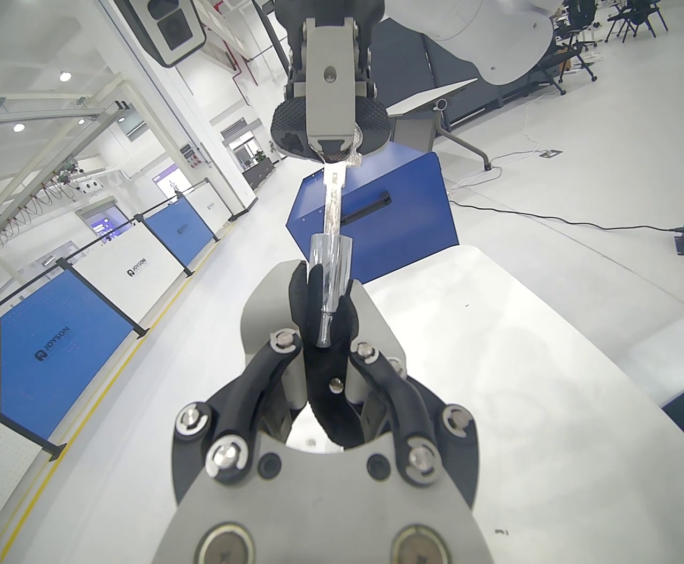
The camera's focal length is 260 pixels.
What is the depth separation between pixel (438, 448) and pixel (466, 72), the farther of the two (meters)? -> 3.06
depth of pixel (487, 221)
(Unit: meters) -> 1.67
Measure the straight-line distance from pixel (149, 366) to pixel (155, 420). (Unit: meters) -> 0.89
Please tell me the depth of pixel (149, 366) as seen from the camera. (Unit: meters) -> 2.37
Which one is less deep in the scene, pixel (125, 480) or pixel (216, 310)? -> pixel (125, 480)
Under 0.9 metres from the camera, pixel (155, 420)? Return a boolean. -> False
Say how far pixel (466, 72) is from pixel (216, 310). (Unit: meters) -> 4.25
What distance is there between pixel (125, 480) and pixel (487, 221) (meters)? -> 2.73
